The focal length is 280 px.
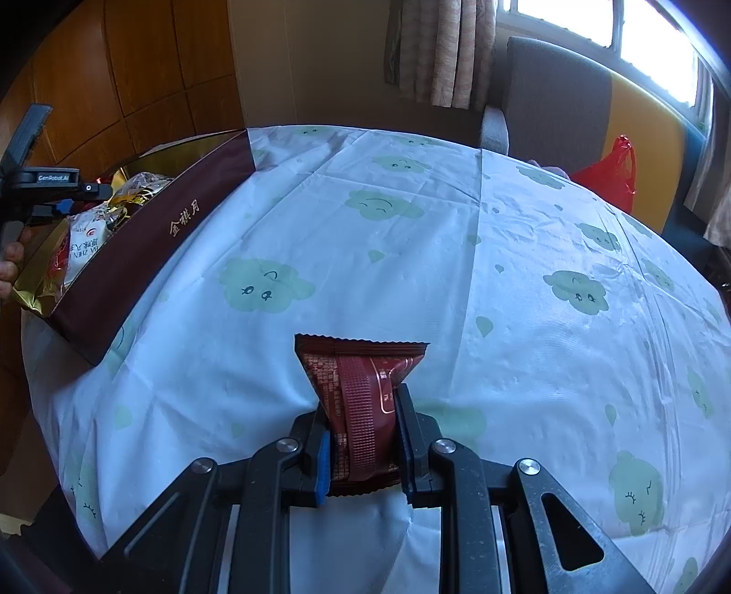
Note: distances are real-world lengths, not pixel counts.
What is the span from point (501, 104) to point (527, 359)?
41.80 inches

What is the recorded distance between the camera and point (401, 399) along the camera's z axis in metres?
0.10

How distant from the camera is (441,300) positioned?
0.534 ft

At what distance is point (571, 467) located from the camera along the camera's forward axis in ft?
0.32

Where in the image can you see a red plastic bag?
(612, 168)

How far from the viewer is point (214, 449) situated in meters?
0.11

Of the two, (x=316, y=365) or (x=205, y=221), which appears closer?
(x=316, y=365)

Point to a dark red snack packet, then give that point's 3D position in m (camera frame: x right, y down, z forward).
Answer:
(360, 389), at (-0.001, 0.024, 0.093)

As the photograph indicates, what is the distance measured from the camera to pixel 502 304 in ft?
0.53

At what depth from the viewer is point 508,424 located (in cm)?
11.5

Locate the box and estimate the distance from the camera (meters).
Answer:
(151, 241), 0.162 meters

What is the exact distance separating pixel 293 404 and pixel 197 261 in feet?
0.43

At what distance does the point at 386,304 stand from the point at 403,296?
0.01 m

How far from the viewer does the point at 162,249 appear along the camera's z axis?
176mm

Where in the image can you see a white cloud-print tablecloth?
(457, 255)

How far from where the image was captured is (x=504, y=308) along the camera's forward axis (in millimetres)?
159

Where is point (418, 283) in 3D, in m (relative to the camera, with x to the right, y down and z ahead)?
(0.034, -0.022, 0.172)

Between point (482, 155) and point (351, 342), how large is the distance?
0.35 meters

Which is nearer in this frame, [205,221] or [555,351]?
[555,351]

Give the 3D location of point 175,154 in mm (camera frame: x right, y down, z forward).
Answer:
(-258, -226, 271)

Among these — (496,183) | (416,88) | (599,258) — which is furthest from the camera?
(416,88)
